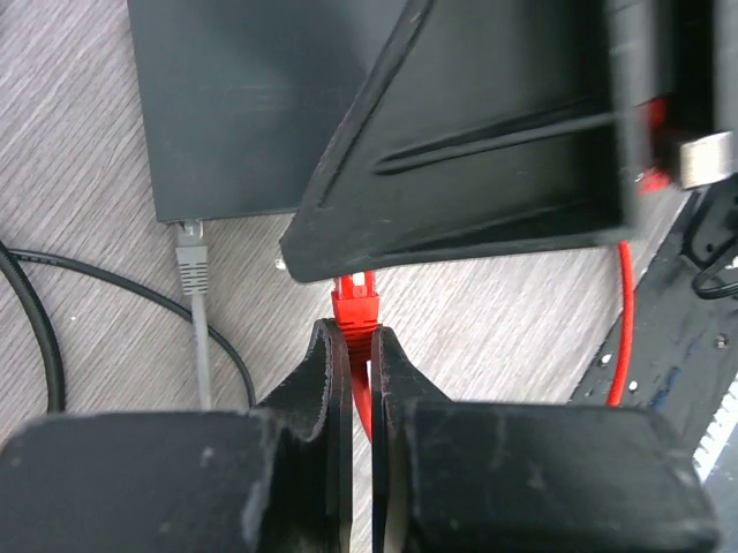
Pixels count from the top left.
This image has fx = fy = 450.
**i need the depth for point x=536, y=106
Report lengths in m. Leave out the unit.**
0.093

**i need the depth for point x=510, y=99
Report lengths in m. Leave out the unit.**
0.093

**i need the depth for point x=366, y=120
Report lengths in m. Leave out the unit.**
0.098

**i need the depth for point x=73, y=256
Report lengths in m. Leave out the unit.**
0.203

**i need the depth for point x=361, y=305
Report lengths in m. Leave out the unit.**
0.134

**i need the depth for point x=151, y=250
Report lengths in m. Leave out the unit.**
0.211

